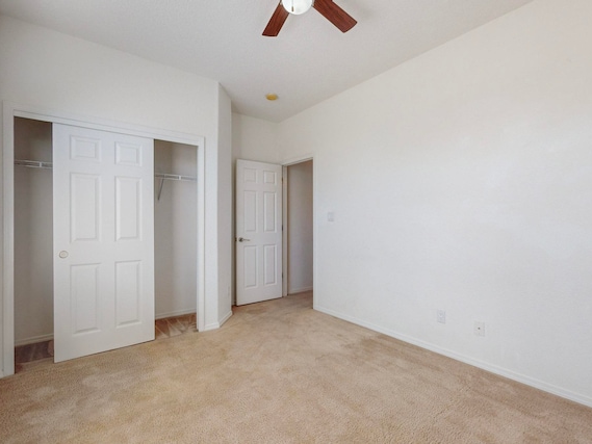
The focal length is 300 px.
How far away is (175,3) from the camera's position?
2.17 meters

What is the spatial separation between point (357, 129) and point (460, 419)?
9.20ft

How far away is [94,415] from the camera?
1.84 meters

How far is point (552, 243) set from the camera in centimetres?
207

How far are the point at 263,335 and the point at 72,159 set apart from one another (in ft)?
7.89

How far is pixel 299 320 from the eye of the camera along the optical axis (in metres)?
3.56

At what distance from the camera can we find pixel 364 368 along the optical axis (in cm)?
241

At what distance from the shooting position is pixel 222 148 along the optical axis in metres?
3.49

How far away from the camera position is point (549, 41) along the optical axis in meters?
2.07

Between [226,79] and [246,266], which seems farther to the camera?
[246,266]

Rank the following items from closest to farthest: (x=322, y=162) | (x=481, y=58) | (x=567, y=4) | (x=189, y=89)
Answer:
(x=567, y=4) < (x=481, y=58) < (x=189, y=89) < (x=322, y=162)

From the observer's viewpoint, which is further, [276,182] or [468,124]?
[276,182]

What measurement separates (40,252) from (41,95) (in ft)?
4.87

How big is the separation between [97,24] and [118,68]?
0.40 metres

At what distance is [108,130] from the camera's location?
8.93ft

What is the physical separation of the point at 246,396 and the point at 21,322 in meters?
2.45

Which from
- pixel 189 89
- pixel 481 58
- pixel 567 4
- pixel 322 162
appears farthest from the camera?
pixel 322 162

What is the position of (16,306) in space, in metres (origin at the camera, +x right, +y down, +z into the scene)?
(-2.66, 0.80, 2.84)

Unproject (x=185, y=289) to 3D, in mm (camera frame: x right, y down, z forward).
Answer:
(-1411, 867, 3824)

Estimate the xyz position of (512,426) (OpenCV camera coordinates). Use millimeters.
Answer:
(1263, 1195, 1735)

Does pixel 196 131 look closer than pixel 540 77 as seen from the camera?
No

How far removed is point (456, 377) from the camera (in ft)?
7.44

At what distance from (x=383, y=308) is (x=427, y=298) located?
0.52 metres
